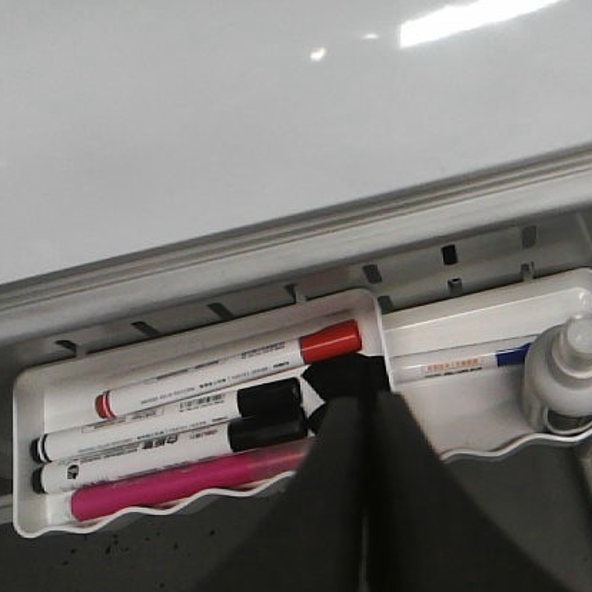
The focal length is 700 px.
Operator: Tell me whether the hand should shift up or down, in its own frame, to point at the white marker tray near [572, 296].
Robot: down
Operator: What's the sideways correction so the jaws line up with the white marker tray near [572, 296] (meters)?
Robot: right 0.109 meters
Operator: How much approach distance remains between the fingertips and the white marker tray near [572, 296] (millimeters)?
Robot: 247 millimeters
